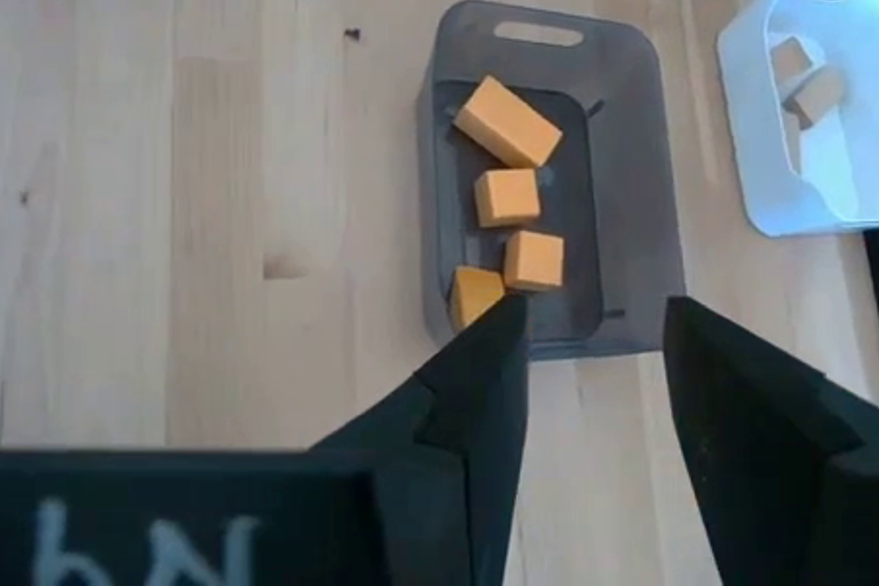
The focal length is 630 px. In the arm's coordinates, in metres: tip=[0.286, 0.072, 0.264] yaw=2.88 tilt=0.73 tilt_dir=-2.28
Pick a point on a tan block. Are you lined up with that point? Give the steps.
Tan block: at (499, 121)
Where the gripper would land, going straight down: (376, 396)
Error right in the picture ≈ 0.057 m
Error up in the picture ≈ 0.163 m
Picture right, in the arm's axes = (cos(yaw), sin(yaw)) = (cos(2.88), sin(2.88)) = (-0.966, 0.259)
Picture up, in the arm's axes = (-sin(yaw), cos(yaw)) = (-0.259, -0.966)
Move = error right * picture right + error up * picture up = 0.057 * (-0.966, 0.259) + 0.163 * (-0.259, -0.966) = (-0.097, -0.143) m
New position = tip + move = (0.286, 0.072) + (-0.097, -0.143) = (0.189, -0.071) m
Distance to move = sqrt((-0.097)^2 + (-0.143)^2) = 0.173 m
Lined up (within 0.02 m)? 0.173 >= 0.02, so no
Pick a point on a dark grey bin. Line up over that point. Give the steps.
Dark grey bin: at (590, 82)
Where the gripper would land, going straight down: (376, 396)
Error right in the picture ≈ 0.124 m
Error up in the picture ≈ 0.208 m
Picture right, in the arm's axes = (cos(yaw), sin(yaw)) = (cos(2.88), sin(2.88)) = (-0.966, 0.259)
Picture up, in the arm's axes = (-sin(yaw), cos(yaw)) = (-0.259, -0.966)
Move = error right * picture right + error up * picture up = 0.124 * (-0.966, 0.259) + 0.208 * (-0.259, -0.966) = (-0.174, -0.169) m
New position = tip + move = (0.286, 0.072) + (-0.174, -0.169) = (0.112, -0.097) m
Distance to move = sqrt((-0.174)^2 + (-0.169)^2) = 0.243 m
Lined up before the move (within 0.02 m)? 0.243 >= 0.02, so no
